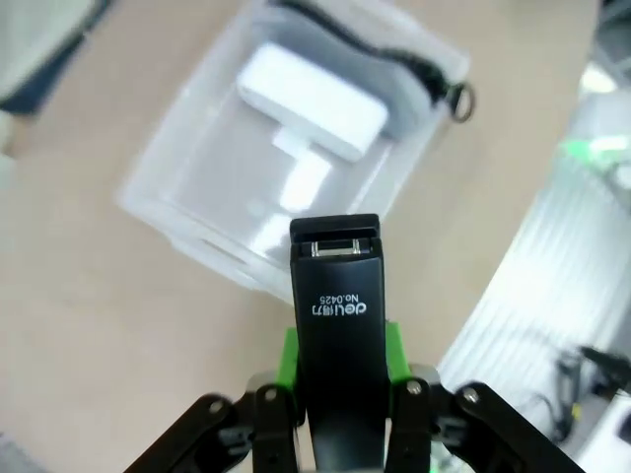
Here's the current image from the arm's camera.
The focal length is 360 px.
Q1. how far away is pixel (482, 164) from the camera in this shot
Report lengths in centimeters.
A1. 38.2

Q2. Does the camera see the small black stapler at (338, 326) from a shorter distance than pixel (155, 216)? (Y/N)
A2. Y.

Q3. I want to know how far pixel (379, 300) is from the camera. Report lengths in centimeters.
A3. 10.6

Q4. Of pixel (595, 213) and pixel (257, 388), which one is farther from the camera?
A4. pixel (595, 213)

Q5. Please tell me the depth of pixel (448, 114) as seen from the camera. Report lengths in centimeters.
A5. 37.4

